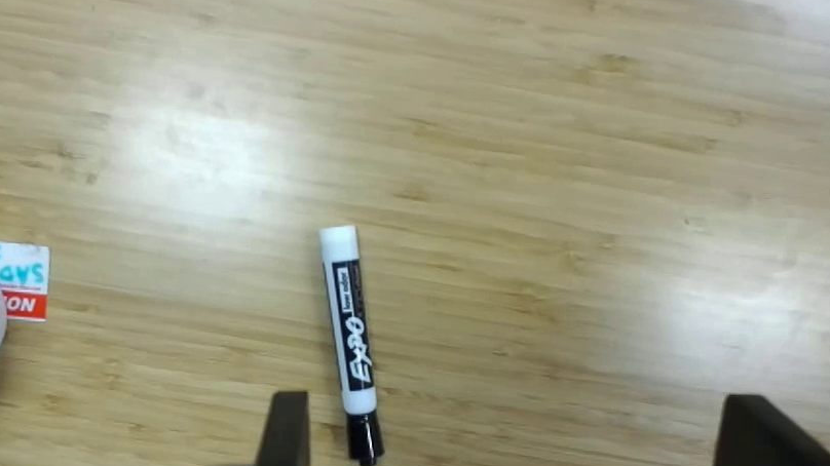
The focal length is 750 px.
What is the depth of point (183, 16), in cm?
35.6
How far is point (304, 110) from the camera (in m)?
0.36
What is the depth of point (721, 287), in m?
0.38
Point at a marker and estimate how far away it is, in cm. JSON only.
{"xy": [338, 238], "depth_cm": 35.1}
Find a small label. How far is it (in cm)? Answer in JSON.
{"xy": [347, 281], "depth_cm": 35.2}
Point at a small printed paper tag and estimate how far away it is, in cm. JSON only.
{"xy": [13, 261], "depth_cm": 36.8}
